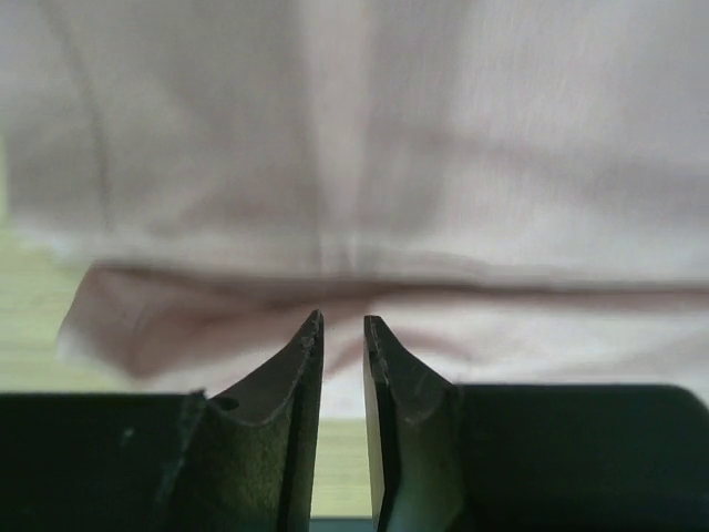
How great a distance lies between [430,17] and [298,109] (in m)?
0.045

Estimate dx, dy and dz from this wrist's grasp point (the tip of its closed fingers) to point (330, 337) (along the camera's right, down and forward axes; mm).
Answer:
(-6, 9, 22)

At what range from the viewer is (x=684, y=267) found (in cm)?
16.3

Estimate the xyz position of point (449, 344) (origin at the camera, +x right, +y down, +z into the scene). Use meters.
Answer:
(0.039, 0.031, 0.181)

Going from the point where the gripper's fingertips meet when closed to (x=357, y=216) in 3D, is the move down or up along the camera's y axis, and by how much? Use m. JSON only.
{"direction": "up", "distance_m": 0.037}

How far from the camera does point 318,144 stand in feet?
0.459

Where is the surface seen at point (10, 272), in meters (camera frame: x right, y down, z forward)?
(-0.143, 0.001, 0.178)

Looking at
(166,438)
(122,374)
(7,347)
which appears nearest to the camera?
(166,438)

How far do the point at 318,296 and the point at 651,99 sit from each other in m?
0.129

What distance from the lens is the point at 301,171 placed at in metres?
0.145

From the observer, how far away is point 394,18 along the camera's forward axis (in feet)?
0.381

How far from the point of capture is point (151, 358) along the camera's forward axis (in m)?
0.162

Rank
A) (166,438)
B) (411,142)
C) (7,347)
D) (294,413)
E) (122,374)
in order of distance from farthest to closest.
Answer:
(7,347)
(122,374)
(411,142)
(294,413)
(166,438)

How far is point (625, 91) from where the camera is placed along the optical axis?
0.132m

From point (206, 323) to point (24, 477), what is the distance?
0.458 ft

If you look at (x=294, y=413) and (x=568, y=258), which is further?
(x=568, y=258)

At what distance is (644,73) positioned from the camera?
0.128 m

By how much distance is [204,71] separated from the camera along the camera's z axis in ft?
0.404

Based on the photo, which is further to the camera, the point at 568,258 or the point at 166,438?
the point at 568,258

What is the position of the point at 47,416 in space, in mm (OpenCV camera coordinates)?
(-23, 11, 32)

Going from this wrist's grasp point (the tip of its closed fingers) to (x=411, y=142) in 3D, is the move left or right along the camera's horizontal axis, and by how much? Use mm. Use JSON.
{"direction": "right", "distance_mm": 21}

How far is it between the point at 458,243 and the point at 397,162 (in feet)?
0.123

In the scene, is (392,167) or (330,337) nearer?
(392,167)

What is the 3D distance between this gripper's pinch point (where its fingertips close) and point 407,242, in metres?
0.037

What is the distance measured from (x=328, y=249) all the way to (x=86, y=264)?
87mm

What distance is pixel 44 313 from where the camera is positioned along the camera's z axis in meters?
0.196

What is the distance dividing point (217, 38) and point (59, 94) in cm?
4.9
